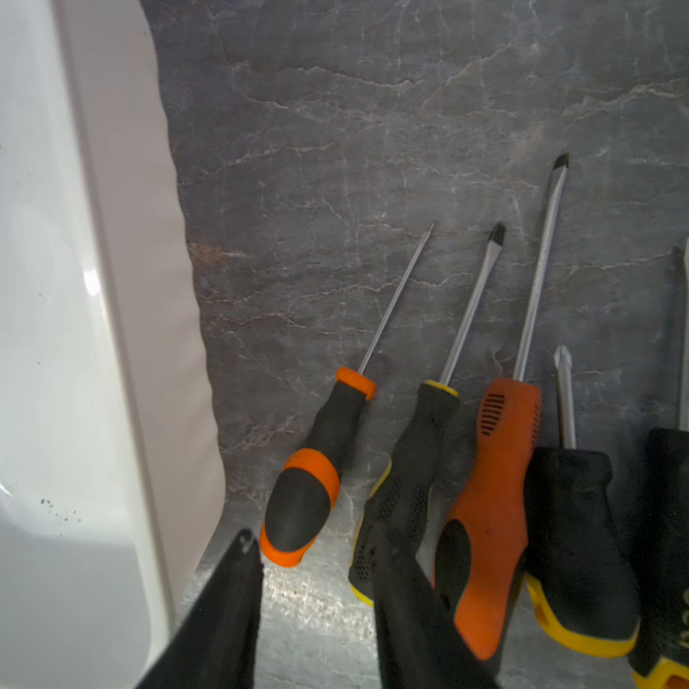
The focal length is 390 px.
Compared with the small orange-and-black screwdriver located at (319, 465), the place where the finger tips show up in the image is lower.
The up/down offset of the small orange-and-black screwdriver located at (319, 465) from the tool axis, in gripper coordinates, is 2.5 centimetres down.
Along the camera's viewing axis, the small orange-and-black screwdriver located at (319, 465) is 15.5 centimetres out.
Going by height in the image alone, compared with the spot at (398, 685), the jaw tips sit higher.
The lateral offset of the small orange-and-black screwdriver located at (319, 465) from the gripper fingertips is 0.2 centimetres to the right.
